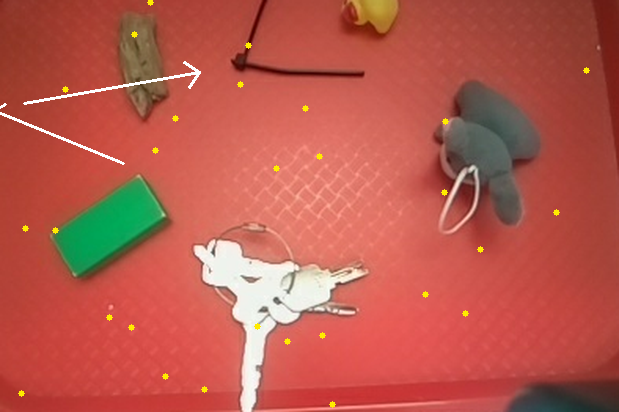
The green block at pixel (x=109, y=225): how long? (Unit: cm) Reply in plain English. Judging from the image, the green block at pixel (x=109, y=225) is about 6.8 cm long.
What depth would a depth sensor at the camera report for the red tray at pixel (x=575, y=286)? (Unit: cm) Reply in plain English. Looking through the camera, the red tray at pixel (x=575, y=286) is about 31.8 cm away.
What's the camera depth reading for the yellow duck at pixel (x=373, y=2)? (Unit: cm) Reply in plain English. From the lens, the yellow duck at pixel (x=373, y=2) is about 31.7 cm away.
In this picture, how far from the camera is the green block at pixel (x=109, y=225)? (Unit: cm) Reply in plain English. The distance from the camera to the green block at pixel (x=109, y=225) comes out to 31.3 cm.
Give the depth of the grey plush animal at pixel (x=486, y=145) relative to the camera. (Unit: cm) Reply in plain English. The camera is separated from the grey plush animal at pixel (x=486, y=145) by 30.3 cm.
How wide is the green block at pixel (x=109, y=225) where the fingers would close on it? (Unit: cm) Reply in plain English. For the green block at pixel (x=109, y=225), the width is 3.4 cm.
